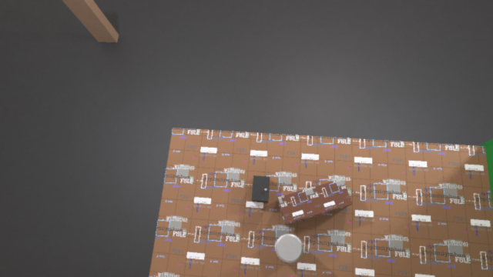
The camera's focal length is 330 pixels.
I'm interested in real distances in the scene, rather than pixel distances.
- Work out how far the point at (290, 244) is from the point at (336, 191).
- ~0.196 meters
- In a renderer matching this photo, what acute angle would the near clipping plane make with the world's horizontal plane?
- ~18°
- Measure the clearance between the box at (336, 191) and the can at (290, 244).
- ~0.027 meters
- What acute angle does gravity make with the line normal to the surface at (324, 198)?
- ~0°
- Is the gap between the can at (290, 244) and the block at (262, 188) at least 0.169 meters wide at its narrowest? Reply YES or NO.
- NO
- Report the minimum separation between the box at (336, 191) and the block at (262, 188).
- ~0.025 meters
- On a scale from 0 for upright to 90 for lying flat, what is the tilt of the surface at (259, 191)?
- ~90°
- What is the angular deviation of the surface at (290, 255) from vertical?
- ~90°
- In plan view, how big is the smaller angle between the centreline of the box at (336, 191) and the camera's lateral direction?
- ~16°
